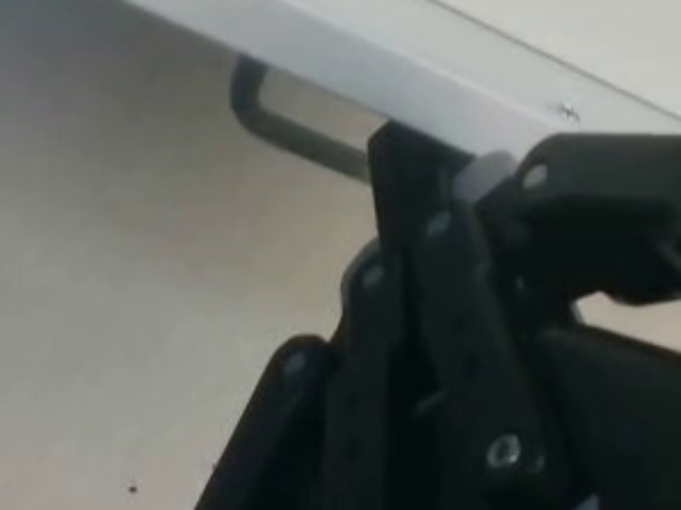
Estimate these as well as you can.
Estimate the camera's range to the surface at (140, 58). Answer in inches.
19.0
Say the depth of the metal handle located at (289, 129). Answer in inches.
20.0
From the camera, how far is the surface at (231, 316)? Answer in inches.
20.5
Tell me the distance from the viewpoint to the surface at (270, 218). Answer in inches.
20.3
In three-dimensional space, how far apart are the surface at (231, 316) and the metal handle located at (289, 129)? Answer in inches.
2.9
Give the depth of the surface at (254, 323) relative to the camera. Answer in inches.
20.7
